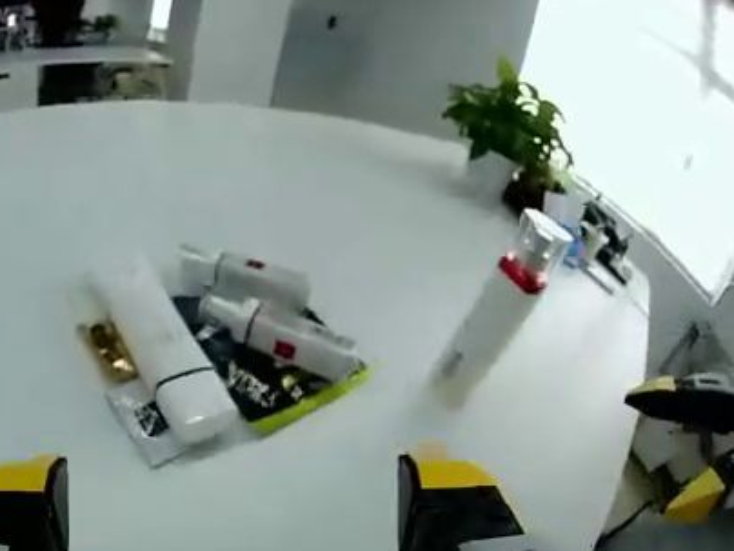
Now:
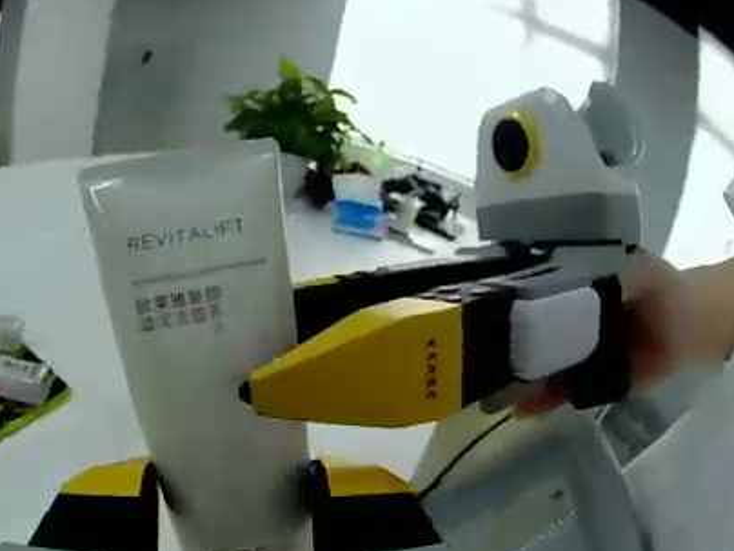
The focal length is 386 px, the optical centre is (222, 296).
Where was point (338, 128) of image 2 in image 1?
[551, 143]
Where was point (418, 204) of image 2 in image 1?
[604, 240]
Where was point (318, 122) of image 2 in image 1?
[536, 133]
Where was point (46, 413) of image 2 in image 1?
[343, 394]
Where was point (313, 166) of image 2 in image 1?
[516, 174]
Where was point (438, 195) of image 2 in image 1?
[614, 232]
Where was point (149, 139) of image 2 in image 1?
[327, 103]
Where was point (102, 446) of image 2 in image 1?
[404, 438]
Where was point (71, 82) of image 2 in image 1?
[255, 33]
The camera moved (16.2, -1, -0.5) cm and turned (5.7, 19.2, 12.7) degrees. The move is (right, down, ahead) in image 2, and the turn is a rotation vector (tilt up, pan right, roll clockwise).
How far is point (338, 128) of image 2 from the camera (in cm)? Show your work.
In image 1: (551, 143)
Lens distortion: too large to triangulate
Depth by eye ~ 91.6 cm
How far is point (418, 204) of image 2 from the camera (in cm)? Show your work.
In image 1: (604, 240)
Lens distortion: too large to triangulate
Depth by eye ~ 99.1 cm
